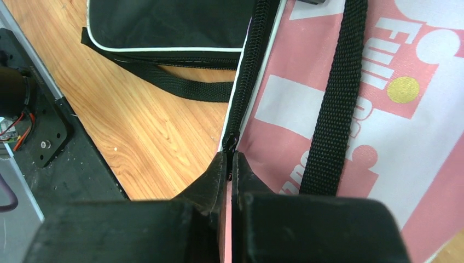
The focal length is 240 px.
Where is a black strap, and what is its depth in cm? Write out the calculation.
Position in the image: (329, 144)
Endpoints: (324, 94), (355, 102)
Size in pixels = sqrt((355 - 324)^2 + (102 - 94)^2) = 32 px
Physical size ≈ 1.8 cm
Depth = focal length * physical size / size in pixels = 240 * 1.8 / 32 = 13.5 cm
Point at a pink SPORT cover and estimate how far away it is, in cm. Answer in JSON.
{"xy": [405, 164], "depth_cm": 13.2}
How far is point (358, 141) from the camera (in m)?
0.140
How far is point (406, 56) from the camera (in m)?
0.133
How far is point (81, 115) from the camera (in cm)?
28.0
